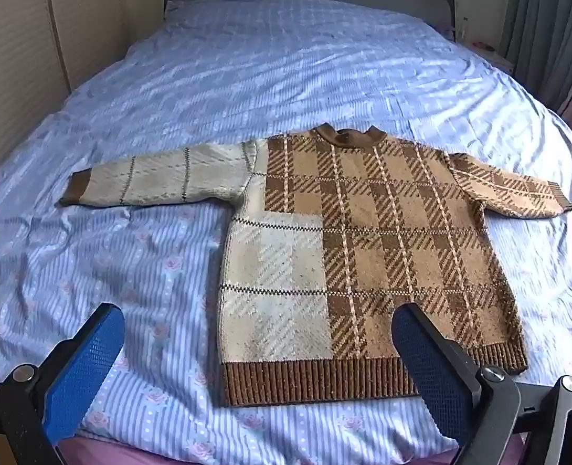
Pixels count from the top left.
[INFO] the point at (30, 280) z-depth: 0.339 m.
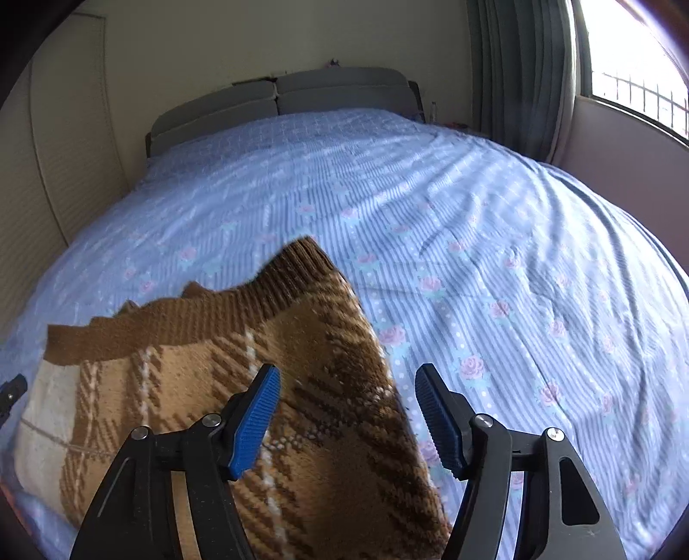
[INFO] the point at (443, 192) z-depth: 0.365 m.
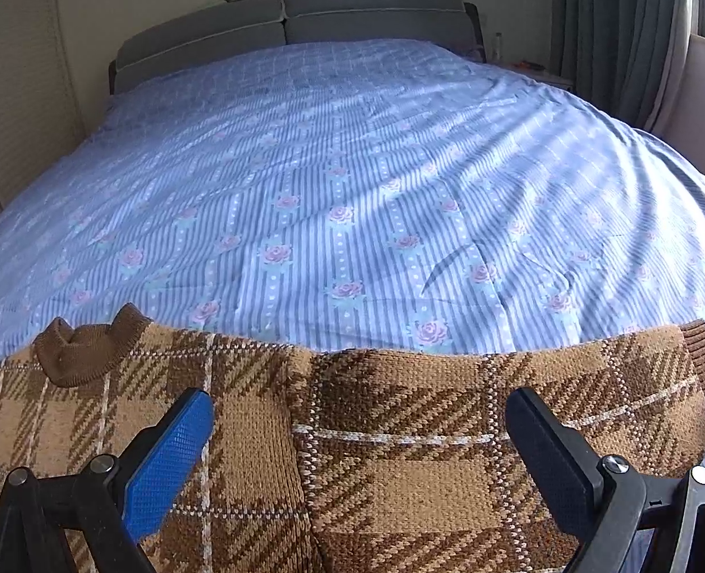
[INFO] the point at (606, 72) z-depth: 1.188 m.
